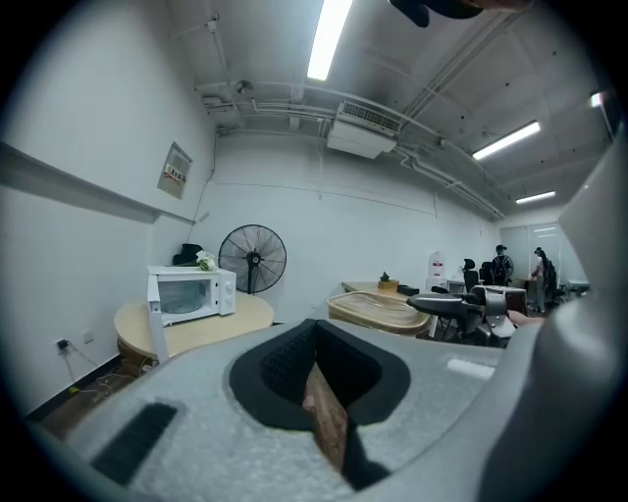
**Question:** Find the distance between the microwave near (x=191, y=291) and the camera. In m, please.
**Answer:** 0.80 metres.

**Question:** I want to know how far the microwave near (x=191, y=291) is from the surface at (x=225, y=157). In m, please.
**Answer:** They're about 2.19 metres apart.

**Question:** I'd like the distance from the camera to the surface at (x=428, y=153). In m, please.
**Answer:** That's 2.27 metres.

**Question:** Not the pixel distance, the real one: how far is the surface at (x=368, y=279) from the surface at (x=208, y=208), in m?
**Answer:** 2.75 metres

